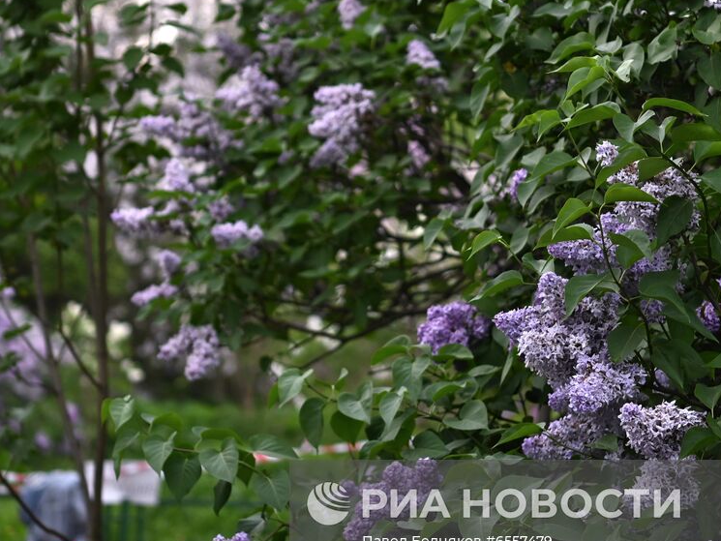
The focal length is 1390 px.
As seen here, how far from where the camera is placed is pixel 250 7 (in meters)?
4.47

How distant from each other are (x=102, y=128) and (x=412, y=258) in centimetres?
106

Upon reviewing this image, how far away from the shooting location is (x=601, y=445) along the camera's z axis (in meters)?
2.46

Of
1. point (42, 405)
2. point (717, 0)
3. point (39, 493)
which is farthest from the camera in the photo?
point (42, 405)

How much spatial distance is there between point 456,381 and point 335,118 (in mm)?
1044

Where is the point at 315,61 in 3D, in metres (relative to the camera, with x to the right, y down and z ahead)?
(-0.13, -0.63, 4.14)

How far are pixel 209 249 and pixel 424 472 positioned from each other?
4.19 ft

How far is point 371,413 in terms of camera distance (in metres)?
2.90

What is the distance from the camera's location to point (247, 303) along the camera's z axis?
13.2 feet

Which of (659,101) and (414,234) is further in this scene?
(414,234)

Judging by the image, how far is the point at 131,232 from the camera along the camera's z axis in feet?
13.1

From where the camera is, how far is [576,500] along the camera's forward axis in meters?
2.55

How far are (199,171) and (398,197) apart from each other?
73cm

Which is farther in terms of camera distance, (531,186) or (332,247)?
(332,247)

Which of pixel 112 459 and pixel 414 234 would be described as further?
pixel 414 234

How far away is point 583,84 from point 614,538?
78cm

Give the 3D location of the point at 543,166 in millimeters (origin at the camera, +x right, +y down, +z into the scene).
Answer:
(322, -183, 2460)

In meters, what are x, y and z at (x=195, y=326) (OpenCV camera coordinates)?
(-0.48, 0.16, 4.00)

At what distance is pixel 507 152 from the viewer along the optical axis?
2.84 meters

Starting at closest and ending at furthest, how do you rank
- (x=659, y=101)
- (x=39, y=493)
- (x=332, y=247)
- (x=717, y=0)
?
(x=659, y=101), (x=717, y=0), (x=332, y=247), (x=39, y=493)

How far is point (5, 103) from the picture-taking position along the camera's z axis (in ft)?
13.7

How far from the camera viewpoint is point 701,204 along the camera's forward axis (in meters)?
2.39

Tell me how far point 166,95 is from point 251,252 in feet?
1.98
